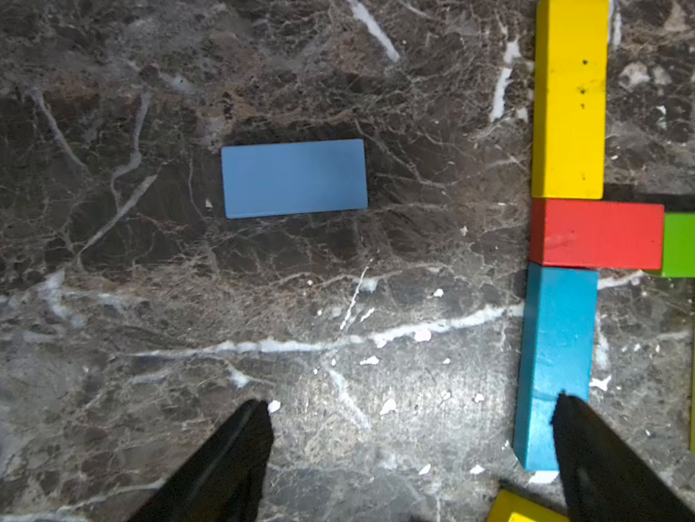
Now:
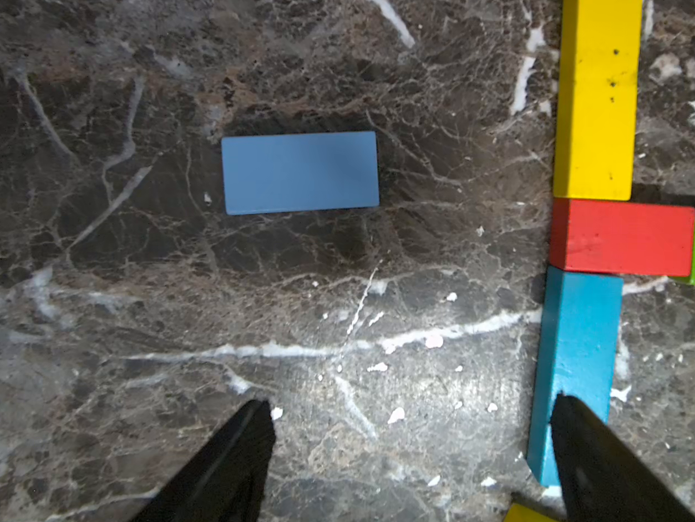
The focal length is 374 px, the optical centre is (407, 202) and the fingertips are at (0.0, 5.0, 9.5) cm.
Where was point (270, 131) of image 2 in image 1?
[266, 141]
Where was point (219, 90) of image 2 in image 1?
[219, 104]
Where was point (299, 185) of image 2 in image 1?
[294, 189]
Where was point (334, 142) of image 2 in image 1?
[325, 150]
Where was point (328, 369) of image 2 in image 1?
[323, 362]
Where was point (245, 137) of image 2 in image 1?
[244, 147]
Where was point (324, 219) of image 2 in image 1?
[317, 221]
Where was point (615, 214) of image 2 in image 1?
[589, 212]
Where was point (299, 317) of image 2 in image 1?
[295, 314]
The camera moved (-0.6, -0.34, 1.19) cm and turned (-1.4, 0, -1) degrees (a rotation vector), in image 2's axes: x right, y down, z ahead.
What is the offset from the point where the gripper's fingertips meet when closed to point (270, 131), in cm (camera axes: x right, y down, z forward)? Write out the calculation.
Match in image 1: (266, 141)
Lens distortion: small
Without the rotation = (266, 141) rotated by (1.4, 0, 1) degrees = (267, 129)
Parallax in x = 267 - 270 = -3 px, too small to triangulate
Depth by eye: about 16.1 cm
Right of the camera: about -5.9 cm
Down from the camera: about -2.8 cm
Offset = (right, down, depth) - fingertips = (-5.9, -2.8, 16.1) - (0.0, 5.0, 9.5) = (-5.9, -7.8, 6.6) cm
Between the fingers? no
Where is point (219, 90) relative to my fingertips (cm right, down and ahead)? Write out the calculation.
Match in image 1: (219, 104)
Lens distortion: small
Without the rotation = (219, 104) rotated by (1.4, 0, 1) degrees = (220, 91)
Parallax in x = 220 - 219 = 1 px, too small to triangulate
Depth by eye: about 15.8 cm
Right of the camera: about -7.9 cm
Down from the camera: about -4.4 cm
Offset = (right, down, depth) - fingertips = (-7.9, -4.4, 15.8) - (0.0, 5.0, 9.5) = (-7.9, -9.4, 6.3) cm
Between the fingers? no
